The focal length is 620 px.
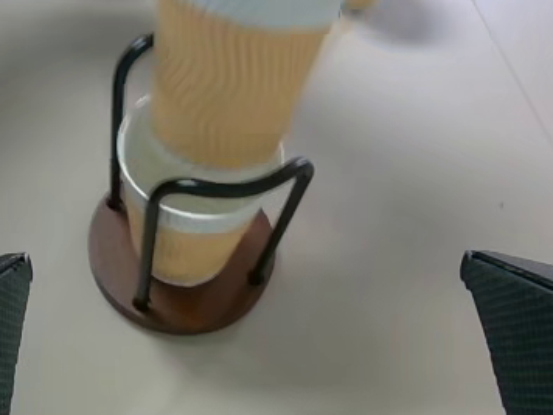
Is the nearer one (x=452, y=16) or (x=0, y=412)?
(x=0, y=412)

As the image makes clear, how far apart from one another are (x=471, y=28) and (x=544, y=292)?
0.45 metres

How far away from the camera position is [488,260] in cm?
10.6

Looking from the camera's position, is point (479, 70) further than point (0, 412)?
Yes

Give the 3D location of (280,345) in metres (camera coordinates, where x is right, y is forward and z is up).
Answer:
(0.001, 0.329, -0.073)

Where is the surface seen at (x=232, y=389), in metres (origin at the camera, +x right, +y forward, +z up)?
(-0.023, 0.312, -0.093)

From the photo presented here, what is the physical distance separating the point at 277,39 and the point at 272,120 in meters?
0.04

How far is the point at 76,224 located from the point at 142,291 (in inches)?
2.63

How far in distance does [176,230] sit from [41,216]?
4.62 inches

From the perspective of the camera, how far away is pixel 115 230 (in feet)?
1.11

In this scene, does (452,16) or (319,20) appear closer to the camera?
(319,20)

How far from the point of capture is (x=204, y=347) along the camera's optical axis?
320 millimetres

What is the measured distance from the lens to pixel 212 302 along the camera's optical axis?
327mm

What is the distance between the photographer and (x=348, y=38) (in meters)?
0.47

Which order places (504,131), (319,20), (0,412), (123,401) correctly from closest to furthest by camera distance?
(0,412) < (319,20) < (123,401) < (504,131)

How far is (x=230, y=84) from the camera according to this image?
216mm

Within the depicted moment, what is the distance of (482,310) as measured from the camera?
106mm

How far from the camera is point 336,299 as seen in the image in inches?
13.79

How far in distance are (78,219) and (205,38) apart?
17.7 cm

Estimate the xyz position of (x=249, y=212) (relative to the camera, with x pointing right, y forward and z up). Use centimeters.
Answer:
(-1.2, 26.7, -0.2)

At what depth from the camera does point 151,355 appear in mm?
311

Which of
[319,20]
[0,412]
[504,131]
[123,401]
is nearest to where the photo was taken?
[0,412]

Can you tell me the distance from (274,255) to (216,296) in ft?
0.14
